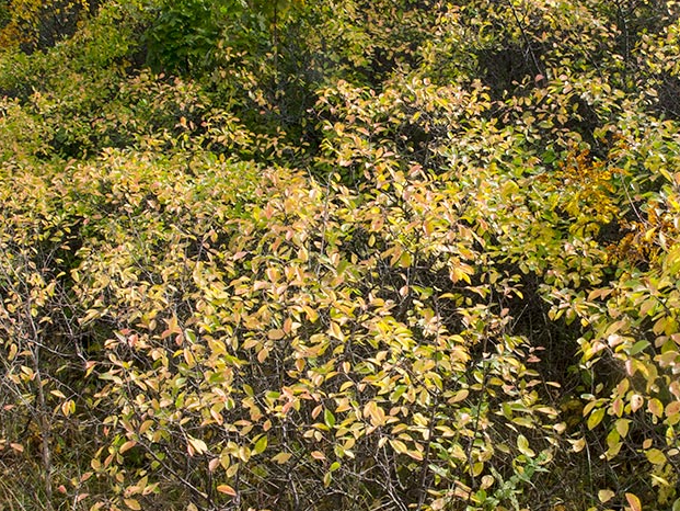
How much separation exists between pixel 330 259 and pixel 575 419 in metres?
1.17

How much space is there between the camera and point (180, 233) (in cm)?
360

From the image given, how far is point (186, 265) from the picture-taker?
3.27 meters

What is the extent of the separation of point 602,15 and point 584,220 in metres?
2.76

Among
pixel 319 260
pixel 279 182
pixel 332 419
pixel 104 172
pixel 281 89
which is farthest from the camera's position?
pixel 281 89

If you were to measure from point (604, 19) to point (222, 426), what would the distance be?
410cm

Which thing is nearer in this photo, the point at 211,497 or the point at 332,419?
the point at 332,419

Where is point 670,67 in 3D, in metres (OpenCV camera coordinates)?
(1.73, -0.98, 4.07)

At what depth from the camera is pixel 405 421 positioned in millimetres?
2546

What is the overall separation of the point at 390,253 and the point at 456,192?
1.15ft

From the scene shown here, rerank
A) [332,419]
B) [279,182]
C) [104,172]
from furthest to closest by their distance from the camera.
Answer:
[104,172] → [279,182] → [332,419]

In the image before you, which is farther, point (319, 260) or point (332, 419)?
point (319, 260)

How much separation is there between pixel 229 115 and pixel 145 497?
121 inches

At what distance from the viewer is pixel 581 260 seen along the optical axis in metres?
3.01

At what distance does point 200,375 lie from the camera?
2585 mm

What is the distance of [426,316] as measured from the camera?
267 centimetres

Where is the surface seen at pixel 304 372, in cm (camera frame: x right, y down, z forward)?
(-11, 39, 269)

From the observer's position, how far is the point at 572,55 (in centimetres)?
496

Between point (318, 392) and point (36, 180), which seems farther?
point (36, 180)

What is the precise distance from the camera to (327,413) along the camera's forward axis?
7.18 ft

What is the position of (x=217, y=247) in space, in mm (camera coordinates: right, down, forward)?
(-606, -36, 4115)

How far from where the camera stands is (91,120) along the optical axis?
671 cm

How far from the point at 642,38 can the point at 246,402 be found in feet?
12.2
